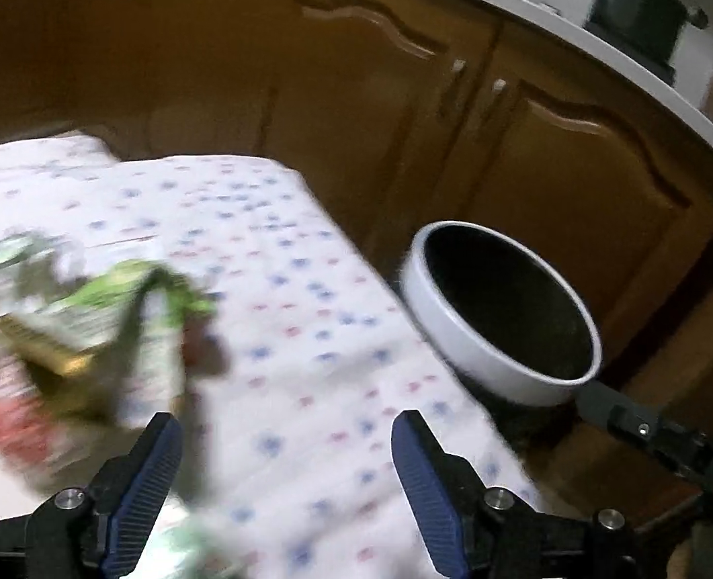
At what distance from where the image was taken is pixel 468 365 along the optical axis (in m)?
0.286

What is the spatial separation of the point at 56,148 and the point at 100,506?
1.792 feet

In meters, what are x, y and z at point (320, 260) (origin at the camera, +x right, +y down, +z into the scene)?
(-0.028, -0.023, 0.326)

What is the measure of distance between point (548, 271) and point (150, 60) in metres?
1.099

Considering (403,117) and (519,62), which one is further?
(403,117)

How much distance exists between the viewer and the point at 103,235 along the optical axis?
0.269 meters

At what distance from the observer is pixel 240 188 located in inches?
14.65

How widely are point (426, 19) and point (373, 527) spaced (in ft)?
2.271

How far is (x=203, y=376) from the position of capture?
8.55 inches

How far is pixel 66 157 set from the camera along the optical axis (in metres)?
0.416

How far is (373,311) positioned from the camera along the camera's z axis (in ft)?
0.988

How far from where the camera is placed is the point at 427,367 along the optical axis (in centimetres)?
28.0

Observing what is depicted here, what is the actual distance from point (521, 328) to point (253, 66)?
0.734m

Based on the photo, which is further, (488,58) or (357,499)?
(488,58)

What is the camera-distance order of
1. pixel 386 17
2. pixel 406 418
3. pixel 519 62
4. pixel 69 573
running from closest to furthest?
1. pixel 69 573
2. pixel 406 418
3. pixel 519 62
4. pixel 386 17

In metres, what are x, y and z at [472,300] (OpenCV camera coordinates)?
(0.132, 0.011, 0.461)

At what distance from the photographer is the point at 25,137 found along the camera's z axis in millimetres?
1098

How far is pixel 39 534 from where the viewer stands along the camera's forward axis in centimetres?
4.9

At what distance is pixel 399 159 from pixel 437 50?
0.213 m

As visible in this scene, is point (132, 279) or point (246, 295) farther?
point (246, 295)

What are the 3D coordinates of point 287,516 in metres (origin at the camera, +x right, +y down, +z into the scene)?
(-0.030, 0.109, 0.177)

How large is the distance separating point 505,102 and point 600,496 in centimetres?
84.0

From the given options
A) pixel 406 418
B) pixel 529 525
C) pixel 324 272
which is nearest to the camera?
pixel 529 525
